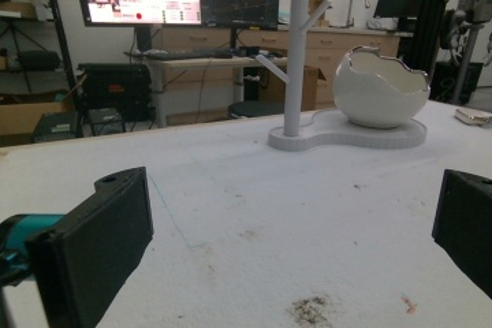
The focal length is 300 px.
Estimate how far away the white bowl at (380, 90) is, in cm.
41.5
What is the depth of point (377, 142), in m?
0.389
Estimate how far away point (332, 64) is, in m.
3.078
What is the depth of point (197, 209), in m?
0.245
